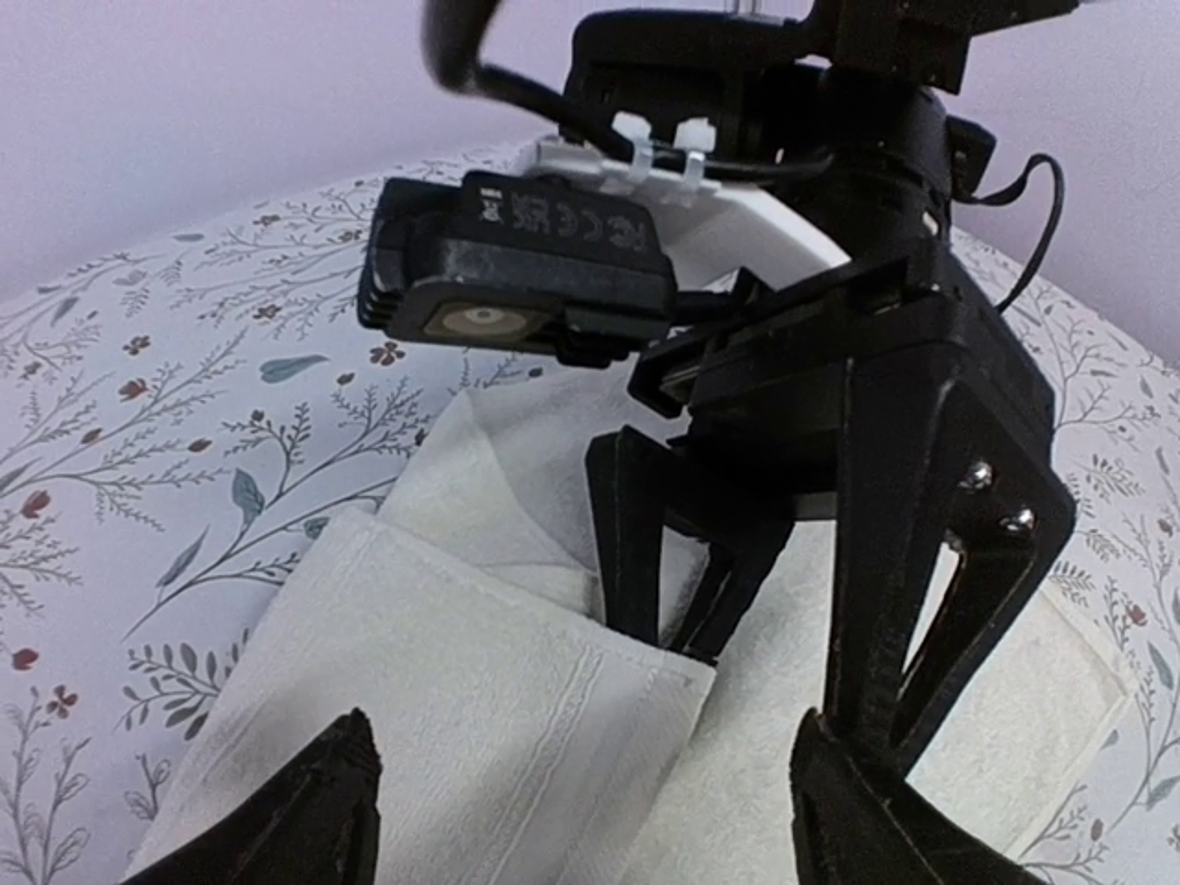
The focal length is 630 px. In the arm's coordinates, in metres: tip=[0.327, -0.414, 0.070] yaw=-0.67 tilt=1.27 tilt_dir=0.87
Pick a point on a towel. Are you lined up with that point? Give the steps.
Towel: at (530, 729)
Going straight down, the gripper lands at: (565, 820)
Gap right in the image ≈ -0.009 m
Gap up in the image ≈ 0.022 m
Image right, in the arm's axes = (cos(yaw), sin(yaw)) = (cos(-0.67), sin(-0.67)) = (0.784, -0.621)
Image up, in the arm's axes = (-sin(yaw), cos(yaw)) = (0.621, 0.784)
Move = gap right × image right + gap up × image up = -0.009 × (0.784, -0.621) + 0.022 × (0.621, 0.784) = (0.007, 0.023) m
Target = tip + move = (0.327, -0.414) + (0.007, 0.023) = (0.334, -0.391) m
Length of the move = √(0.007² + 0.023²) = 0.024 m
Lined up (within 0.02 m)? 0.024 ≥ 0.02, so no
